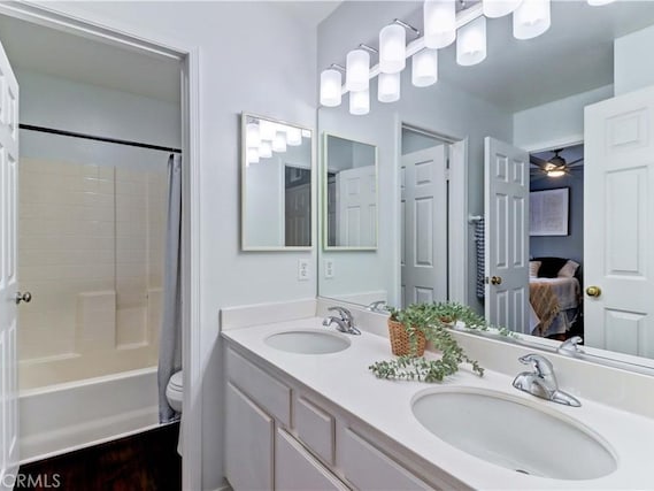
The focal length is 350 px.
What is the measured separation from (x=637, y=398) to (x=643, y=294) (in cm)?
26

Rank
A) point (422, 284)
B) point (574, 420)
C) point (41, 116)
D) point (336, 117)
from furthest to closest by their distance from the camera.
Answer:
point (41, 116) → point (336, 117) → point (422, 284) → point (574, 420)

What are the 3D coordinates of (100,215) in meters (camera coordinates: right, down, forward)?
(-1.70, -0.22, 2.61)

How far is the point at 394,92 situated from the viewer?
5.22ft

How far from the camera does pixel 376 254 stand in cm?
177

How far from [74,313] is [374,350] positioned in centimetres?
231

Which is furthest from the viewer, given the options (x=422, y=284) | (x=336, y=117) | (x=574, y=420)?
(x=336, y=117)

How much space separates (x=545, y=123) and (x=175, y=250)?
208cm

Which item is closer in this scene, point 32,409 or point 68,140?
point 32,409

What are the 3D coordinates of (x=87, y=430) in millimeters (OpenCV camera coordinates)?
(-1425, 1103, 2065)

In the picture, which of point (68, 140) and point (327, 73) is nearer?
point (327, 73)

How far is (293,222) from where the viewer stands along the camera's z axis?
6.16 ft

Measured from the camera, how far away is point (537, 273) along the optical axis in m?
1.15

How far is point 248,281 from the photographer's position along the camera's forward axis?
1701mm

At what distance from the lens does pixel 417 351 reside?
1233 mm

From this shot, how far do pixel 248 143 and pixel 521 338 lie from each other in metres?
1.39

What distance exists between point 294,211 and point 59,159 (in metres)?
1.86

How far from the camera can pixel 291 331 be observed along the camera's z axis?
1.65 m

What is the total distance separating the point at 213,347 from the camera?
1.60 meters

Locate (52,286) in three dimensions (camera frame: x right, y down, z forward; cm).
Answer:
(-193, 29, 243)

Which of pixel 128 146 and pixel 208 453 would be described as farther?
pixel 128 146

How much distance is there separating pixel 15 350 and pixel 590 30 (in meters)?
2.66

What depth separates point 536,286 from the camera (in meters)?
1.15
